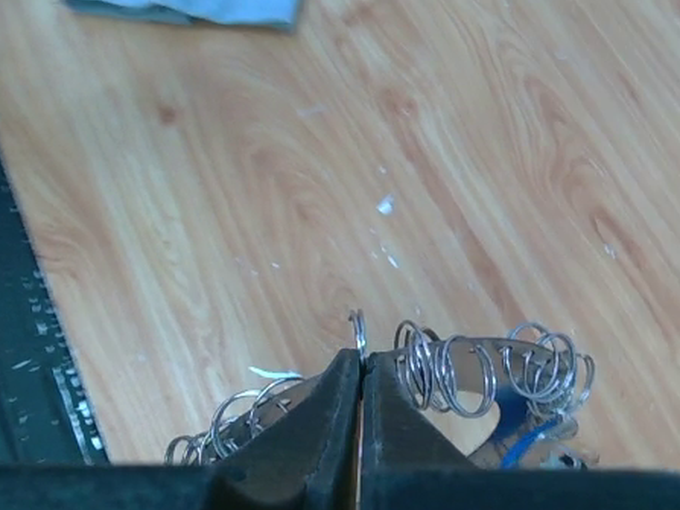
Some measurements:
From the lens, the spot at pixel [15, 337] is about 39 centimetres away.
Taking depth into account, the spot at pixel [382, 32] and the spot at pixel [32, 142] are 27 centimetres apart.
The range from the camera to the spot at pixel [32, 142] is 44 centimetres.
